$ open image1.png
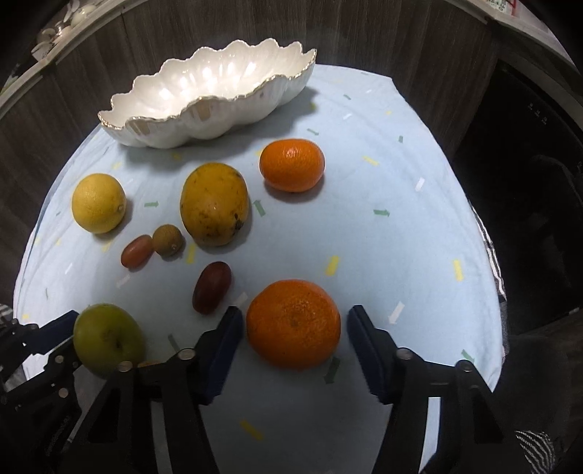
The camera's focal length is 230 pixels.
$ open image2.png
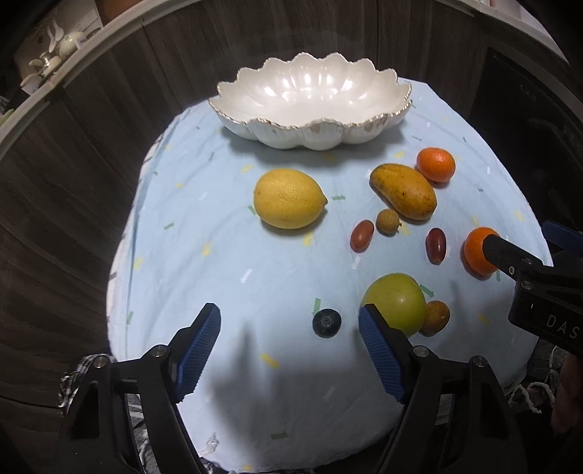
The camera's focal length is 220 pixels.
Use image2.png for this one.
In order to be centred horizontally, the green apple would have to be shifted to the left.
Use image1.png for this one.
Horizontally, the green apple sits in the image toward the left.
